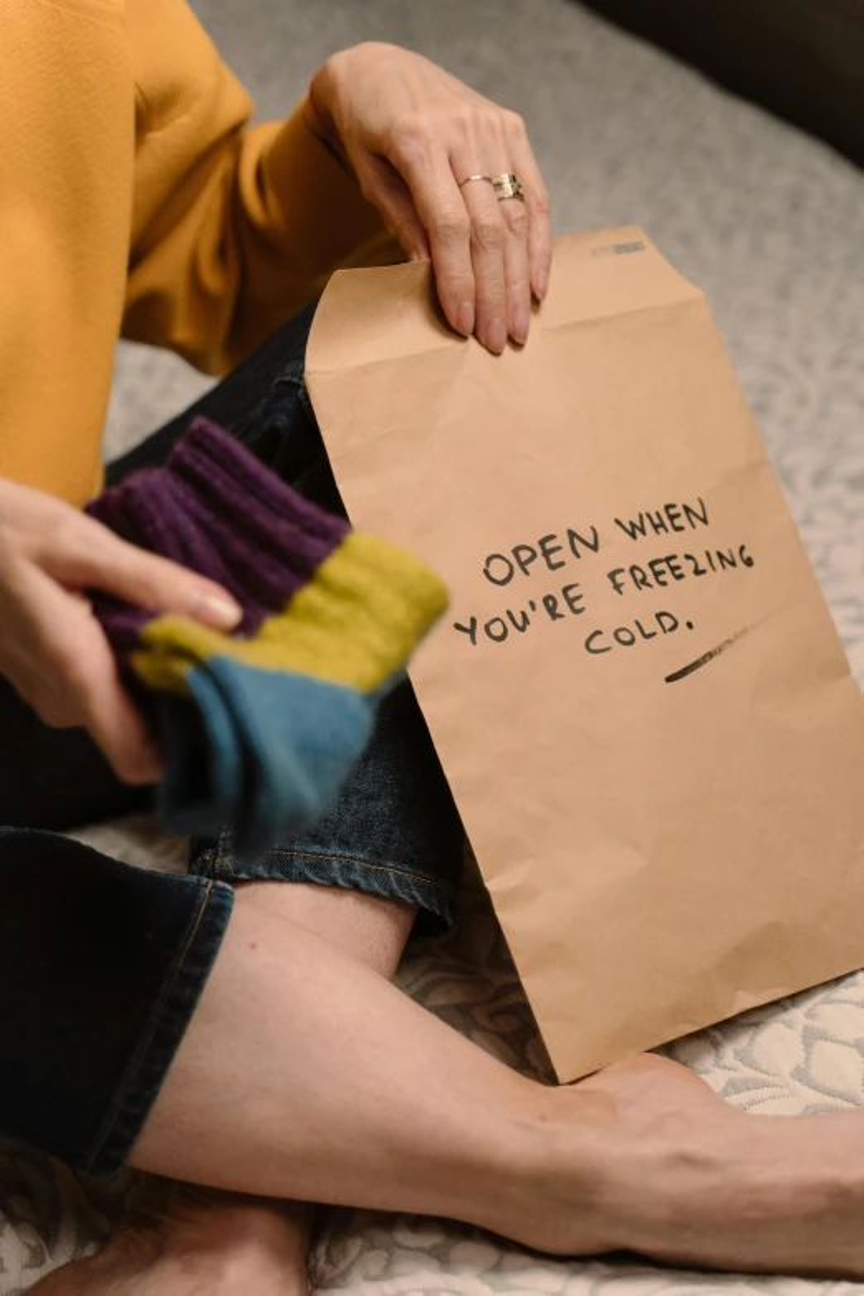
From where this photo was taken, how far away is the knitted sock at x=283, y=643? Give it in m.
From where the picture was taken, the knitted sock at x=283, y=643 is about 0.778 m away.
